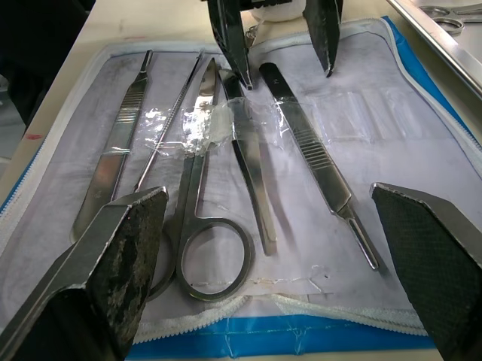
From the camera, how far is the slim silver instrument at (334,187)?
0.101 m
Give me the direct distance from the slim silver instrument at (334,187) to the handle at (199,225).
0.048 m
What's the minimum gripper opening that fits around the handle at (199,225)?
0.023 m
